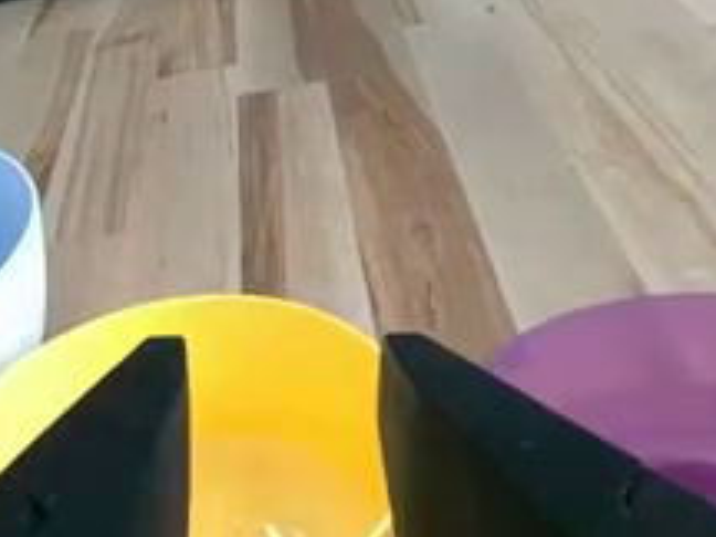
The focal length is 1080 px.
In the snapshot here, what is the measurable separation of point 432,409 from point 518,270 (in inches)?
11.54

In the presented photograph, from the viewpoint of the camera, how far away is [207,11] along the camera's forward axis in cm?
63.1

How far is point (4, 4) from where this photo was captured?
0.69 m

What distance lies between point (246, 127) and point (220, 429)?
8.64 inches

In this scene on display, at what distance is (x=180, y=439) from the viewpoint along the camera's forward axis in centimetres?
8.7

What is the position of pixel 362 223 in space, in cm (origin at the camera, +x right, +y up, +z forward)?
(0.0, 1.8, 41.6)

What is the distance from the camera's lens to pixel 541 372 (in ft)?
0.93

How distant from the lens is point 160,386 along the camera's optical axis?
9.0 centimetres

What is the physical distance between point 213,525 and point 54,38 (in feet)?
1.38

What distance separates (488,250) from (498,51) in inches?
6.78

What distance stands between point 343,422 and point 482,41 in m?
0.30

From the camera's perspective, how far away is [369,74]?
1.721ft

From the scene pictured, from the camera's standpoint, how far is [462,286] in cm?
37.6

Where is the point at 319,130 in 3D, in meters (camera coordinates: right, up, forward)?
(-0.019, 0.062, 0.484)

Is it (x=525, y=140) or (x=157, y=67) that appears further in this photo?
(x=157, y=67)

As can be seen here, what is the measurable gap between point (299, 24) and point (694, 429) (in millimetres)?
363

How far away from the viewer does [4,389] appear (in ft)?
0.92

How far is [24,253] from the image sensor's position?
321 mm

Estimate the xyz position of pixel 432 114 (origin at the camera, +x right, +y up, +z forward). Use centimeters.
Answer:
(3.1, 6.9, 48.3)

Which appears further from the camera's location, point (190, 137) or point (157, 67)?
point (157, 67)
